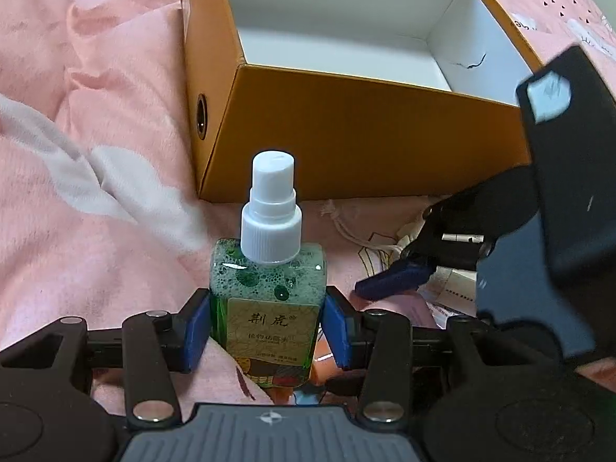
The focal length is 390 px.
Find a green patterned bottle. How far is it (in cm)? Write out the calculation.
Position in the image: (266, 278)
Edge pixels: (211, 267), (326, 272)
Size in the image = sqrt((326 - 211)^2 + (272 - 267)^2) = 115 px
Physical size: about 4.2 cm
Depth = focal length * physical size / size in the image = 390 * 4.2 / 115 = 14.2 cm
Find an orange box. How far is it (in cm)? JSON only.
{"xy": [342, 48], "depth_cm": 36.9}
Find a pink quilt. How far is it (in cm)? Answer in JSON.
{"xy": [21, 188], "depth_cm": 13.4}
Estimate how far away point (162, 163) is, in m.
0.221
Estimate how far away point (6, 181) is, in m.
0.130
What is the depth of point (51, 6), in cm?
25.6
